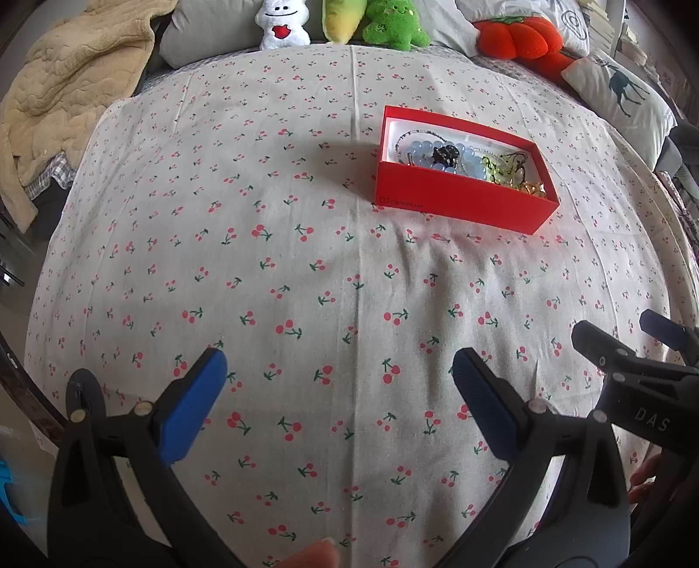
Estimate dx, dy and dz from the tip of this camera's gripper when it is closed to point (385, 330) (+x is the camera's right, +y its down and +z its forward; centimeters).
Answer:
(3.4, 0.5, 5.7)

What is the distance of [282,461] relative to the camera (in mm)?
138

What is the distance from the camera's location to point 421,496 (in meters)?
0.121

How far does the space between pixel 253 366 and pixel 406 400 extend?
106mm

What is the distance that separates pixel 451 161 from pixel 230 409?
0.267 m

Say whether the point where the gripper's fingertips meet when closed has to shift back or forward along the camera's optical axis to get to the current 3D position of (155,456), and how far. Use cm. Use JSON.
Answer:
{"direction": "back", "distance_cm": 8.8}

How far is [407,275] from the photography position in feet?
0.686

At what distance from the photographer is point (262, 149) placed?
277 mm

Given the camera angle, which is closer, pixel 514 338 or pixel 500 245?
pixel 514 338

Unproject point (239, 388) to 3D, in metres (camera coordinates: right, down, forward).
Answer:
(-0.068, 0.078, 0.165)

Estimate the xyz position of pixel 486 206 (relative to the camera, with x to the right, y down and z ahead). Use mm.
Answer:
(136, -63, 214)

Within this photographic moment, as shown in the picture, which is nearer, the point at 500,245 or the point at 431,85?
the point at 500,245

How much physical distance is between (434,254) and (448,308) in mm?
49

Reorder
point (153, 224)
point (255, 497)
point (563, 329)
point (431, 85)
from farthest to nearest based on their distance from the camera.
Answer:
1. point (431, 85)
2. point (153, 224)
3. point (563, 329)
4. point (255, 497)

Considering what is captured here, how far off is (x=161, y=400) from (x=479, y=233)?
0.863ft

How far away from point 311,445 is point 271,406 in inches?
1.46

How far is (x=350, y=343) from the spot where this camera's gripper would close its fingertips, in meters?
0.054

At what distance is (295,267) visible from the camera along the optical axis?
0.208 metres

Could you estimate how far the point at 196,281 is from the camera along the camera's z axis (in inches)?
7.98

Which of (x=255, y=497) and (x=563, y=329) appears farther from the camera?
(x=563, y=329)

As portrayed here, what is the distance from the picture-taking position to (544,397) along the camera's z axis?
0.145m

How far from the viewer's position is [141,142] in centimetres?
33.9

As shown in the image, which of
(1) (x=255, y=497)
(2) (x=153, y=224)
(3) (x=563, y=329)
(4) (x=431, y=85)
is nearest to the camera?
(1) (x=255, y=497)

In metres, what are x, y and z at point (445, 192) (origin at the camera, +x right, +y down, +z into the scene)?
(0.094, -0.072, 0.214)

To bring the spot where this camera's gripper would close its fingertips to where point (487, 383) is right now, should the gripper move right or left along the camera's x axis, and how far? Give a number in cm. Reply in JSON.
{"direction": "right", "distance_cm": 5.2}

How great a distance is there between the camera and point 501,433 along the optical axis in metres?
0.061

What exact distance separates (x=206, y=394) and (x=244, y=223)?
0.172 metres
